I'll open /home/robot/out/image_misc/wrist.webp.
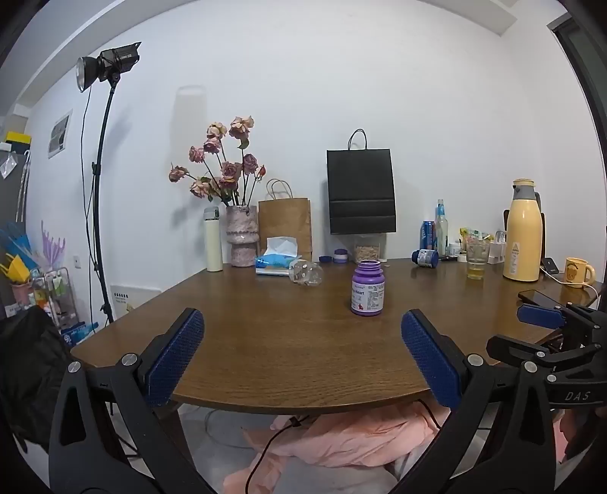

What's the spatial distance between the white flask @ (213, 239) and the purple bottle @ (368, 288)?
0.602 m.
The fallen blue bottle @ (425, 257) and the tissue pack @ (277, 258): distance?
0.551 m.
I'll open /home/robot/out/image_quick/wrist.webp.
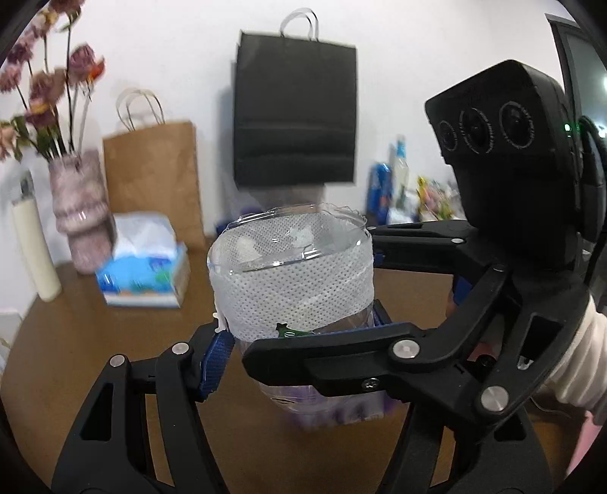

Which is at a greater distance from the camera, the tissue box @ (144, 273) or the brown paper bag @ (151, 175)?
The brown paper bag.
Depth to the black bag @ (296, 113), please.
0.399 m.
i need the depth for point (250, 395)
0.188 m.
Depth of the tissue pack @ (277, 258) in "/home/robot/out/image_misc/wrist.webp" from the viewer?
0.762 m.
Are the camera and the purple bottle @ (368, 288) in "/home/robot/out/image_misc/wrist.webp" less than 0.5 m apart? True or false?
True.
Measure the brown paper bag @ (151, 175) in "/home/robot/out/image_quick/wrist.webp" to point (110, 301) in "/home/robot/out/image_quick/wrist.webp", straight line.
0.250 m.
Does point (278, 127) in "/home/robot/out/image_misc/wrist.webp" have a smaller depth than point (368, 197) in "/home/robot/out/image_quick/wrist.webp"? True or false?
False.
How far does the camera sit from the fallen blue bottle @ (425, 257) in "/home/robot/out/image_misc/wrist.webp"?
0.798 m.
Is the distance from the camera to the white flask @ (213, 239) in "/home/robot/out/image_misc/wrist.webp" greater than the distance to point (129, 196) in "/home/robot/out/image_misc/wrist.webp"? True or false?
False.
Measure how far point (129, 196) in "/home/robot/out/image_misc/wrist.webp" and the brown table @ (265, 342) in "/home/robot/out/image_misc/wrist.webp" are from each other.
1.152 m.
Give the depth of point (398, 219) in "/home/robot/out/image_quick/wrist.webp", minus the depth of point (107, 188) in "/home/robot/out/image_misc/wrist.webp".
-0.433 m.
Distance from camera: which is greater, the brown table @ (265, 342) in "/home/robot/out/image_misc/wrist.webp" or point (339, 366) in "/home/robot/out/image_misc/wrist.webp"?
The brown table @ (265, 342) in "/home/robot/out/image_misc/wrist.webp".
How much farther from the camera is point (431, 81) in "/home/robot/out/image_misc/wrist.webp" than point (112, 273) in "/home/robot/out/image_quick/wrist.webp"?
0.637 m.
